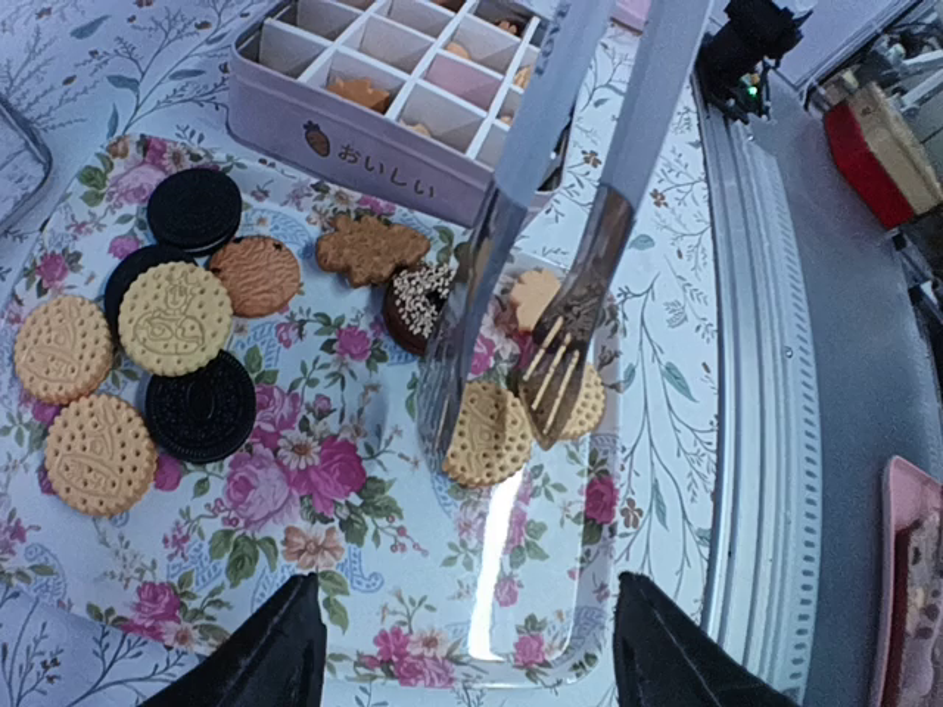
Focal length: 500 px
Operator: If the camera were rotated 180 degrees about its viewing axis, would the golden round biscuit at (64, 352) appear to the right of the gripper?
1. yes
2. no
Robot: 1.
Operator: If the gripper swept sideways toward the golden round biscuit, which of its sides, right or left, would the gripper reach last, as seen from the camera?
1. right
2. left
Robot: 2.
